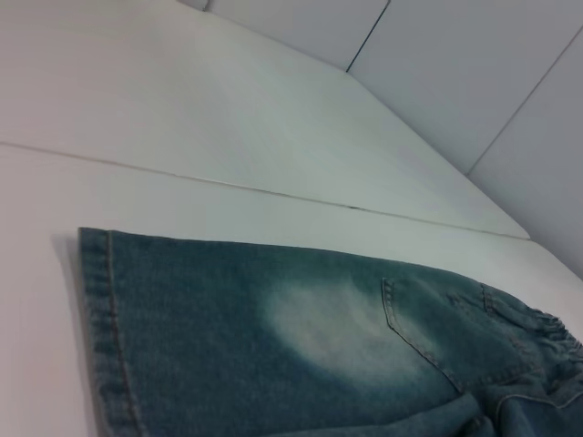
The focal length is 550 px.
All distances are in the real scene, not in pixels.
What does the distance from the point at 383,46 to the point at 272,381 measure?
1.067 meters

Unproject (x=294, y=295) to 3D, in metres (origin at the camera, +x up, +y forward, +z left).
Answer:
(-0.054, 0.405, -0.007)

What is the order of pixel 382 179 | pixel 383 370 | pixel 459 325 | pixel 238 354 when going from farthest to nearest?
pixel 382 179, pixel 459 325, pixel 383 370, pixel 238 354

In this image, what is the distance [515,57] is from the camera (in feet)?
3.408

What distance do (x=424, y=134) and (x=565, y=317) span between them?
1.823ft

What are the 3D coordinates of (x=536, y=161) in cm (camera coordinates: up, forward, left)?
(10.7, 100.0, -44.7)

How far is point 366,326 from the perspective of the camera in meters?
0.425

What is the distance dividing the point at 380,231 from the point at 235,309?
0.289 m

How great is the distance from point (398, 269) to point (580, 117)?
0.626 metres

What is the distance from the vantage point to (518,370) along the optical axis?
462 millimetres

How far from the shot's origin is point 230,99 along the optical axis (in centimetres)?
69.6

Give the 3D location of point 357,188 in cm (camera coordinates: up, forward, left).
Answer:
(4.0, 67.9, -8.8)

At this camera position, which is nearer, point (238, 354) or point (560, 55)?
point (238, 354)

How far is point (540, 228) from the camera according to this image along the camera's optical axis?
0.987 m

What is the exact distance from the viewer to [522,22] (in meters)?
1.032

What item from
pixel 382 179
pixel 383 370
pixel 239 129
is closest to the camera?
pixel 383 370

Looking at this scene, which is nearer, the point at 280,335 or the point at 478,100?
the point at 280,335

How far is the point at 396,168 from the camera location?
33.40 inches

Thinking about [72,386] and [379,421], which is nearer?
[72,386]

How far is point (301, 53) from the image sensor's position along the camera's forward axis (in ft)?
3.929

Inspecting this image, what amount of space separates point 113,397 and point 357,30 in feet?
3.696

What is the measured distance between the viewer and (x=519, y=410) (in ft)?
1.241

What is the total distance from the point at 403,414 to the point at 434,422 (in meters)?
0.036
